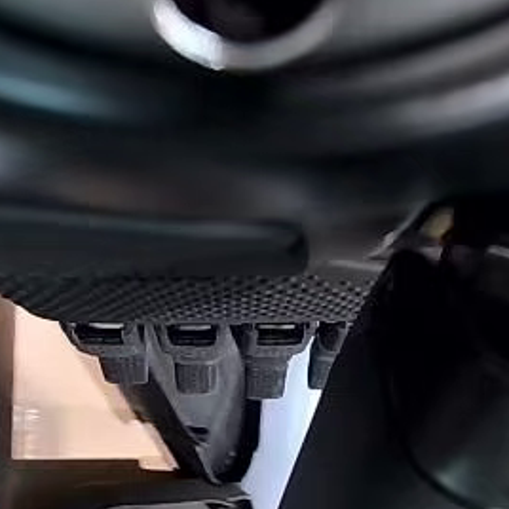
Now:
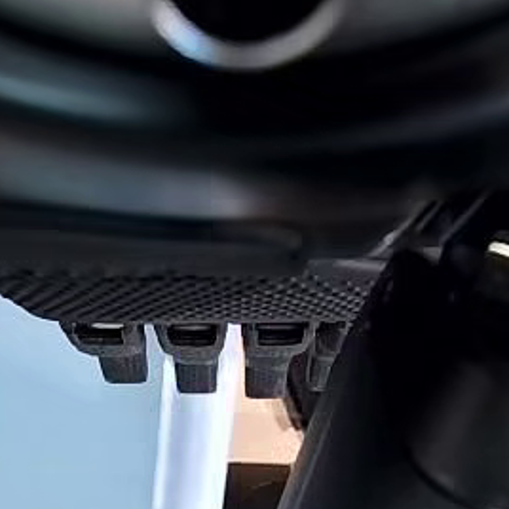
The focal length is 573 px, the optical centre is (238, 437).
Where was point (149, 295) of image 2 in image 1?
on the gripper
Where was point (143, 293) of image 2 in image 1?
on the gripper
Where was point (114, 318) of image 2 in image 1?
on the gripper
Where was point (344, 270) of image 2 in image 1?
on the gripper
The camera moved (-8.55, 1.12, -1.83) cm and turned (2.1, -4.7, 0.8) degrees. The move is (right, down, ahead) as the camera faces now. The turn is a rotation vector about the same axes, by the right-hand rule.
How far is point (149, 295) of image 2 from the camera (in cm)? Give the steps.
Match in image 1: it moves with the camera, so can't triangulate
Depth by eye ≈ 8.1 cm
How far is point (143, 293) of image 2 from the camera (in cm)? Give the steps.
Match in image 1: it moves with the camera, so can't triangulate
Depth by eye ≈ 8.1 cm
